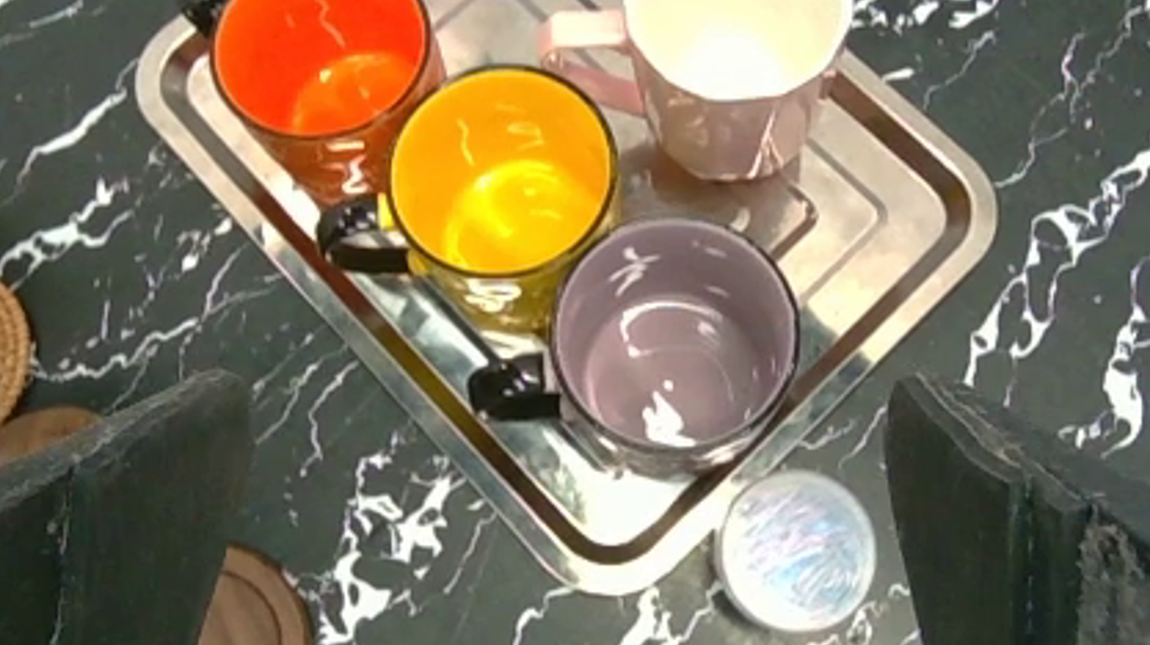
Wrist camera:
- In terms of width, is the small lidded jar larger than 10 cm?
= No.
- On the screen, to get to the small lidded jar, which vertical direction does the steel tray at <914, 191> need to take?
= down
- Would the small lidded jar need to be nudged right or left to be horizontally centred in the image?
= left
